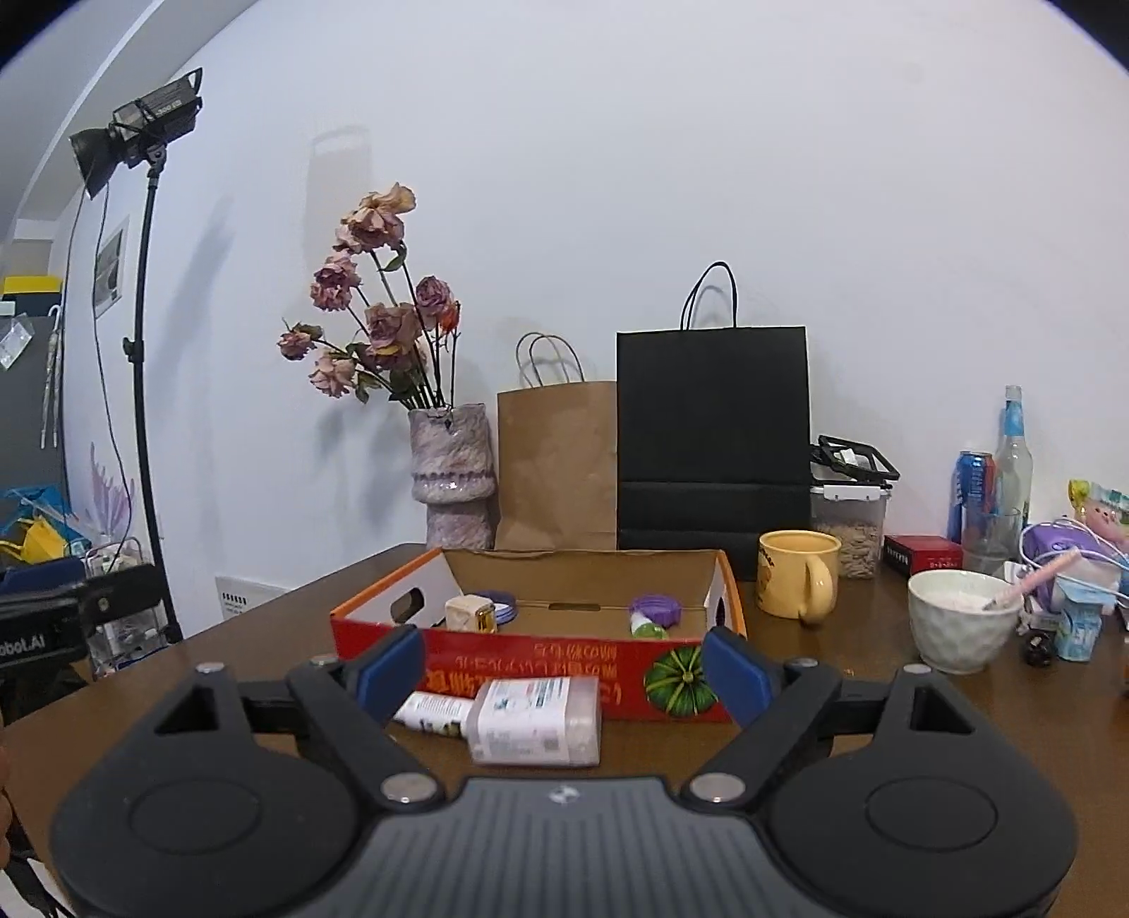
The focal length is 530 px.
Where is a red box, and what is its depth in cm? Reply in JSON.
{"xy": [648, 686], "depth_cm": 34.9}
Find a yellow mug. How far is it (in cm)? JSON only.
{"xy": [797, 565], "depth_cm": 50.0}
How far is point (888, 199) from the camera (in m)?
0.571
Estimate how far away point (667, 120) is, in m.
0.656
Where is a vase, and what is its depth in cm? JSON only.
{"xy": [452, 457], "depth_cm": 76.4}
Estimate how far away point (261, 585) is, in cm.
117.1
